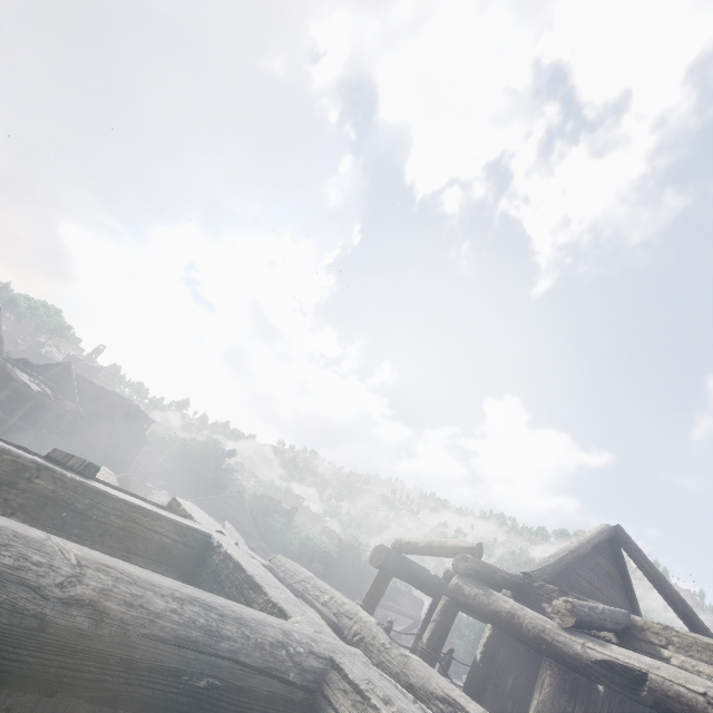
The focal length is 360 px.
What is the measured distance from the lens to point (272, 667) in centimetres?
172

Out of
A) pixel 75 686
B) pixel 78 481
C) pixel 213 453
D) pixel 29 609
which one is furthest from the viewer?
pixel 213 453

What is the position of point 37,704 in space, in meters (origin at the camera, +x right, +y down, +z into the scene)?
(-2.71, 2.96, 3.03)

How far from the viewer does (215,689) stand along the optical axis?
5.07 ft

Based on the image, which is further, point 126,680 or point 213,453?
point 213,453

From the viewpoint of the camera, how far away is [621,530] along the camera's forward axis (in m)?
12.0

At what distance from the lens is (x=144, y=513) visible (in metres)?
3.57

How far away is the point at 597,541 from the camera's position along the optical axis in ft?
37.3

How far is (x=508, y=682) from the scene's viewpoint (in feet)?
25.3

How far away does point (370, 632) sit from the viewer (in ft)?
14.1

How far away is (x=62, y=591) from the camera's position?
1.30m

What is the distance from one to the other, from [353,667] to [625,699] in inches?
313

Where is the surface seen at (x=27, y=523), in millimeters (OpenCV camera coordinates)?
(-2806, 1420, 3039)

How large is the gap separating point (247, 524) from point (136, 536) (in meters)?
40.5

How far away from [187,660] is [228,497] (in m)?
43.6

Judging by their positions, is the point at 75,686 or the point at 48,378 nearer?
the point at 75,686

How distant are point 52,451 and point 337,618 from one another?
3.88 metres

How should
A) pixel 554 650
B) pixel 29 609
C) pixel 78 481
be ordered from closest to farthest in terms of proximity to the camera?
pixel 29 609 → pixel 78 481 → pixel 554 650

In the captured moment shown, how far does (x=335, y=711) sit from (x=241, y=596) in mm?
1483

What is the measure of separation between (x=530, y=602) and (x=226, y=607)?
9.24 meters

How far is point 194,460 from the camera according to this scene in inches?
1986

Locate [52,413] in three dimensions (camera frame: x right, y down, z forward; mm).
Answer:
(-28767, 5437, 33781)

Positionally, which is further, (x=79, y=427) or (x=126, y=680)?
(x=79, y=427)
